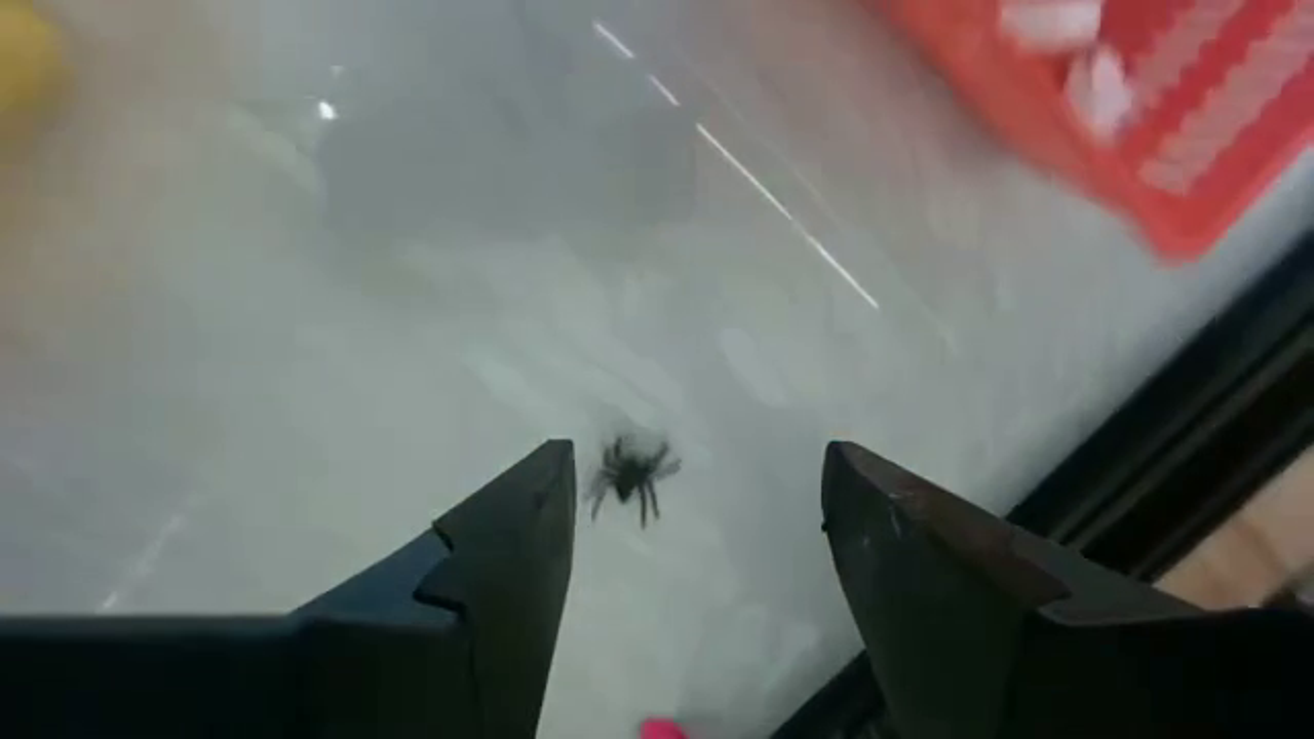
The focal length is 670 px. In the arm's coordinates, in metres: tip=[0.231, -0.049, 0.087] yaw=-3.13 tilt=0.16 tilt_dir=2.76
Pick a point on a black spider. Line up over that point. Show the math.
Black spider: at (633, 477)
Going straight down, the gripper lands at: (642, 298)
Error right in the picture ~ -0.003 m
Error up in the picture ~ -0.060 m
Picture right, in the arm's axes = (cos(yaw), sin(yaw)) = (cos(-3.13), sin(-3.13)) = (-1.000, -0.012)
Picture up, in the arm's axes = (-sin(yaw), cos(yaw)) = (0.012, -1.000)
Move = error right * picture right + error up * picture up = -0.003 * (-1.000, -0.012) + (-0.060) * (0.012, -1.000) = (0.002, 0.060) m
Target = tip + move = (0.231, -0.049) + (0.002, 0.060) = (0.233, 0.011) m
Length of the move = sqrt(0.002**2 + 0.060**2) = 0.060 m
Lined up before the move (within 0.02 m)? 0.060 >= 0.02, so no
